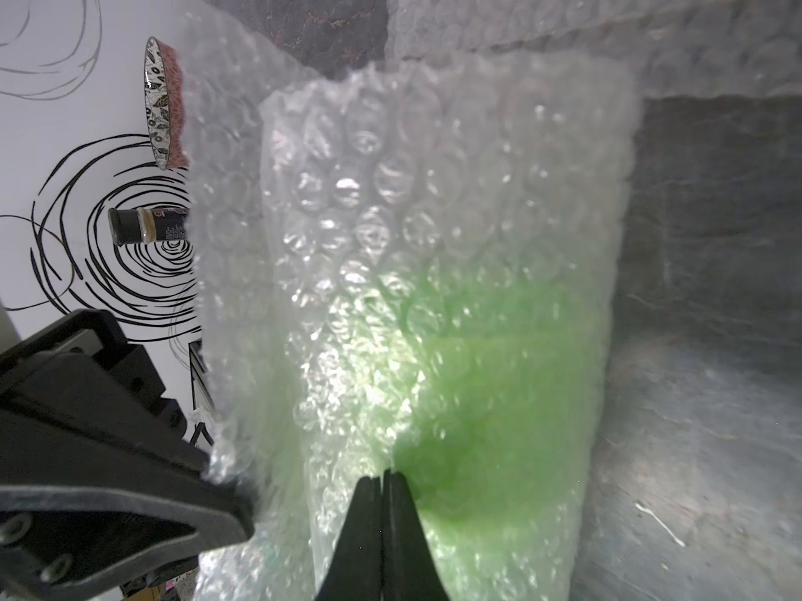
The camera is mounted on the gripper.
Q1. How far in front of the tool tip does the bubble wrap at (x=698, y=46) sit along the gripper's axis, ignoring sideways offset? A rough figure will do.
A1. approximately 5 centimeters

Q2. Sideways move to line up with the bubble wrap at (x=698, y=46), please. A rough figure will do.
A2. 9 centimeters right

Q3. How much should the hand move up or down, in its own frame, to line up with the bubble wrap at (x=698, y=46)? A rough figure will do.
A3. 10 centimeters up

